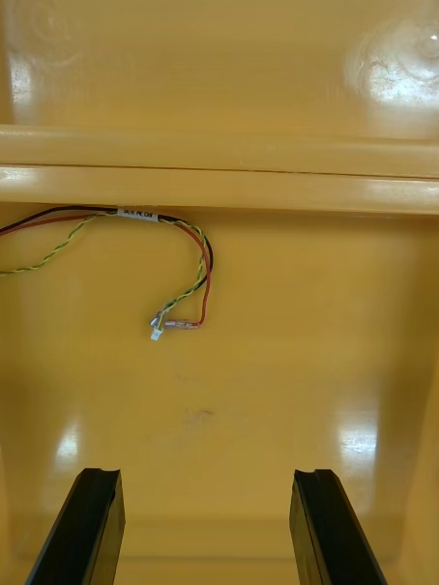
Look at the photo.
**Let me know the depth of pixel (12, 203). Measure in m. Roughly is fine. Return JSON.**
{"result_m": 0.17}

**please estimate depth for pixel (154, 547)
Measure in m. Roughly is fine. Return JSON.**
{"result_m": 0.29}

**Of the two, pixel (285, 29) and pixel (130, 400), which is closest to the camera? Return JSON.**
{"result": "pixel (285, 29)"}

**Can you estimate how far pixel (130, 400) is from pixel (200, 325), in m? Roughly is fine. Return JSON.**
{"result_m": 0.07}

**Which one is deeper in the image, pixel (209, 195) or pixel (200, 325)? Return JSON.**
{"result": "pixel (200, 325)"}

**0.3 metres — is pixel (56, 65) closer than that to the camera? Return JSON.**
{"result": true}

